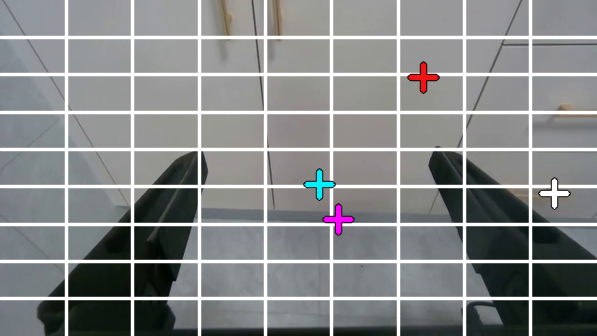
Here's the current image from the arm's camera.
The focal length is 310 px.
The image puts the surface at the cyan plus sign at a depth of 747 millimetres.
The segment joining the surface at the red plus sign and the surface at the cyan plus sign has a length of 337 millimetres.
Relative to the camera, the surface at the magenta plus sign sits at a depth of 904 millimetres.
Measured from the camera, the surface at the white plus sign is 746 millimetres away.
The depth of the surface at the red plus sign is 540 millimetres.
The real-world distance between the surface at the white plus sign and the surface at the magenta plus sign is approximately 558 millimetres.
